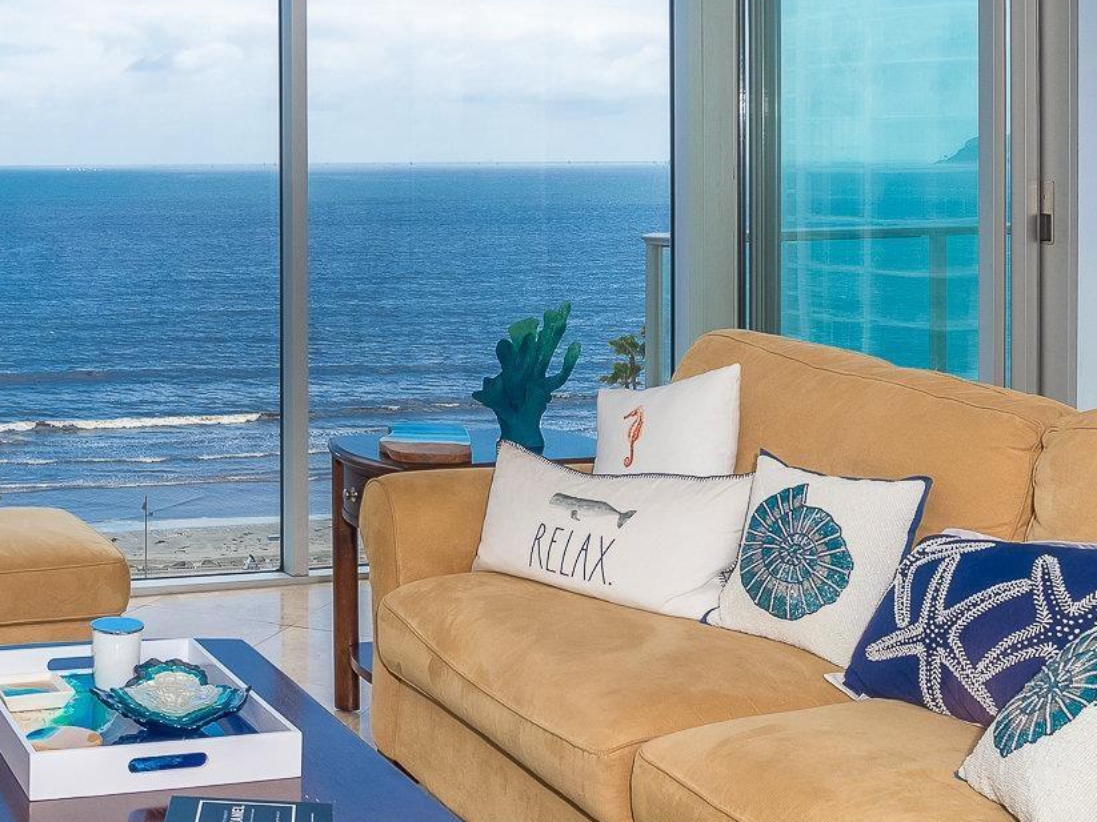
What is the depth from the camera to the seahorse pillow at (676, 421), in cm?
359.8
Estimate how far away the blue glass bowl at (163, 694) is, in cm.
248.6
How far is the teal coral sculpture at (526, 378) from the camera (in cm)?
430.9
